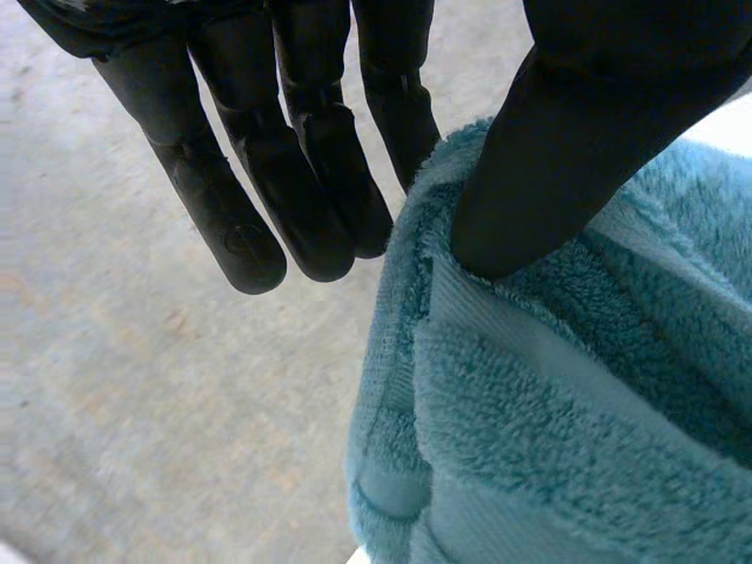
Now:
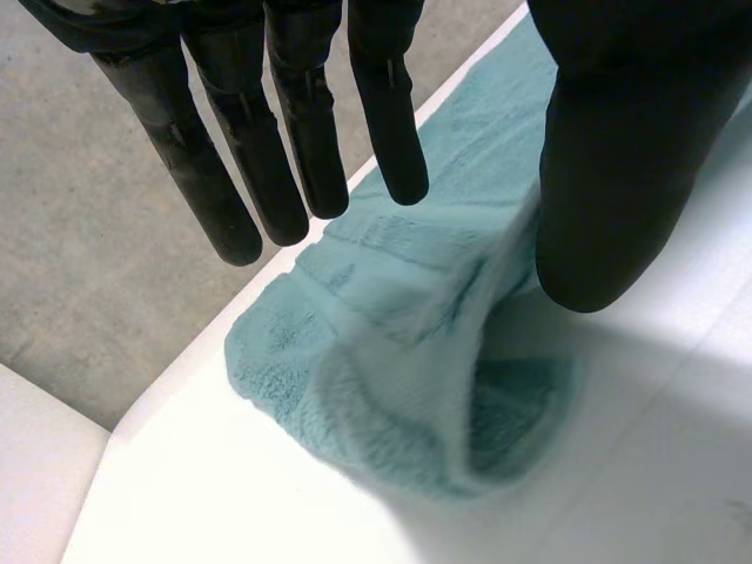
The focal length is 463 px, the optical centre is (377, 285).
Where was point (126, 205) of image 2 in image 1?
[259, 488]
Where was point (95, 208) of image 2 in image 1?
[235, 494]
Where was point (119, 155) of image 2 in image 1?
[255, 446]
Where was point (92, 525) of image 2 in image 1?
out of view
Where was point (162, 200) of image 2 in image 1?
[288, 479]
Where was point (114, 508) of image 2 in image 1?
out of view
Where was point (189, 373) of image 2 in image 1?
out of view
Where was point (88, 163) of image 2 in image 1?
[231, 457]
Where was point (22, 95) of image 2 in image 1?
[188, 410]
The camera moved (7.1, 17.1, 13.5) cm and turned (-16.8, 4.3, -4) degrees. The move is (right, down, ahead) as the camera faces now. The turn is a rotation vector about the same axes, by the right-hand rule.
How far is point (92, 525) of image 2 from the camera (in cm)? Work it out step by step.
Match in image 1: out of view, so can't triangulate
Estimated depth ≈ 37.6 cm
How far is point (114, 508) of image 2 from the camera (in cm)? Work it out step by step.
Match in image 1: out of view, so can't triangulate
Estimated depth ≈ 37.0 cm
